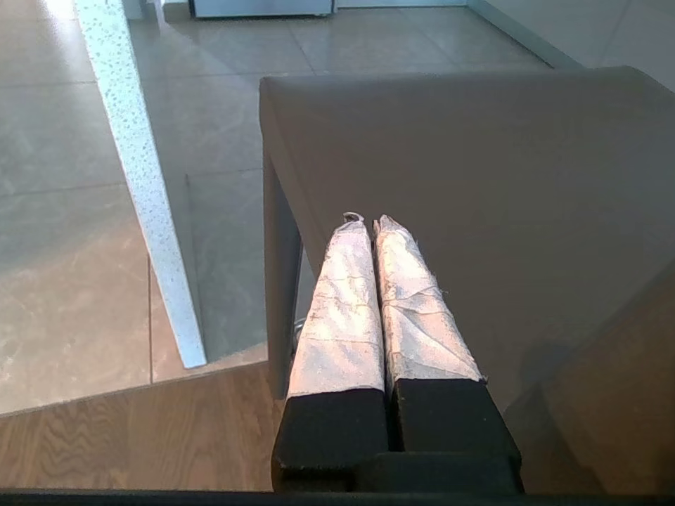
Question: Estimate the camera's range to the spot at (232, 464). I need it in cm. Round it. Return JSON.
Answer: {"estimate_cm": 72}

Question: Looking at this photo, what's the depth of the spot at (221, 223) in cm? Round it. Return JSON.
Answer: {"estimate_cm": 110}

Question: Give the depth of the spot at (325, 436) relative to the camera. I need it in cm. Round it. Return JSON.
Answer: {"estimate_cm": 7}

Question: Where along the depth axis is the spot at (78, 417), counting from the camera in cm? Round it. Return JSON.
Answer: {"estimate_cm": 74}

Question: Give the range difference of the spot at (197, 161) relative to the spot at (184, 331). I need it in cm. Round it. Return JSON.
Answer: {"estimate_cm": 51}

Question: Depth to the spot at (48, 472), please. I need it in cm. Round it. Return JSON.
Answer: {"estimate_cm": 68}

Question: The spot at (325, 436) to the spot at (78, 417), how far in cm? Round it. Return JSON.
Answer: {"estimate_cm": 83}

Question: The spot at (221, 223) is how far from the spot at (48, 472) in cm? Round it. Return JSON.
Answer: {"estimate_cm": 61}

